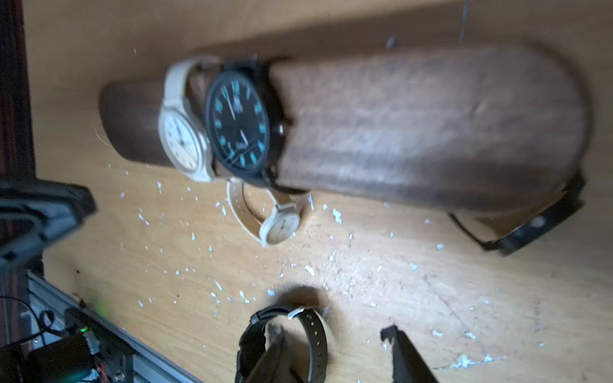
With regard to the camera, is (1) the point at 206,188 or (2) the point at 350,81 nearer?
(2) the point at 350,81

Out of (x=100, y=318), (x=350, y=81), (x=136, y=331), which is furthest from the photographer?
(x=100, y=318)

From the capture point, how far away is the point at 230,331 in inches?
10.34

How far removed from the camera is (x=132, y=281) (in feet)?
1.196

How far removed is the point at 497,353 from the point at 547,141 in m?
0.131

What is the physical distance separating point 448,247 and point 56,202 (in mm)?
202

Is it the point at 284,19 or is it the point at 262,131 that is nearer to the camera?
the point at 262,131

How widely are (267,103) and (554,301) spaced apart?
0.167m

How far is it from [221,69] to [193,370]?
0.318 metres

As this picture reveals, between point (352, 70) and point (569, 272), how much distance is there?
142mm

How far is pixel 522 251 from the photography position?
0.412 feet

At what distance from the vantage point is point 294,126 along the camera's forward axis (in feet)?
0.341

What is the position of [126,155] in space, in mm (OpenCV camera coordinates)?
(-119, -22, 187)

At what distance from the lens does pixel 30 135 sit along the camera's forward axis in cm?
56.2

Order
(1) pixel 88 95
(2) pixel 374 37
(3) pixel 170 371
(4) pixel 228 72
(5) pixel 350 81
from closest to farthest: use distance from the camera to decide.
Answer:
1. (5) pixel 350 81
2. (4) pixel 228 72
3. (2) pixel 374 37
4. (3) pixel 170 371
5. (1) pixel 88 95

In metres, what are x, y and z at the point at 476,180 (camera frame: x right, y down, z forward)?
(0.052, -0.003, 0.073)

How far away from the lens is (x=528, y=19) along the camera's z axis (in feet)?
0.396

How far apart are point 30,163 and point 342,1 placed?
70.0 cm

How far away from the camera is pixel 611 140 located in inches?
4.13

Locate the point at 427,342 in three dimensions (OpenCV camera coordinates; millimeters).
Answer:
(78, 91, 155)

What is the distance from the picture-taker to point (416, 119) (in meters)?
0.078

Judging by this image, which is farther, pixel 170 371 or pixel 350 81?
pixel 170 371

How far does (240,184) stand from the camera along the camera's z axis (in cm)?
23.9
